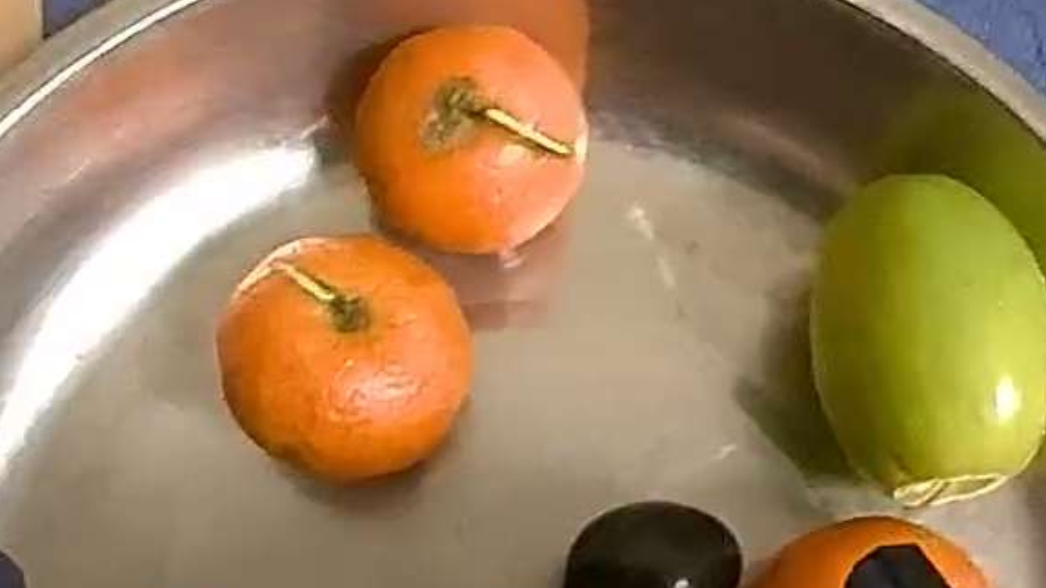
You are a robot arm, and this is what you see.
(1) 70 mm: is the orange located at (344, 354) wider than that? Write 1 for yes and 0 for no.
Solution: 0
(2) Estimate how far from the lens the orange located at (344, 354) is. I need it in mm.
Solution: Estimated at 154 mm.
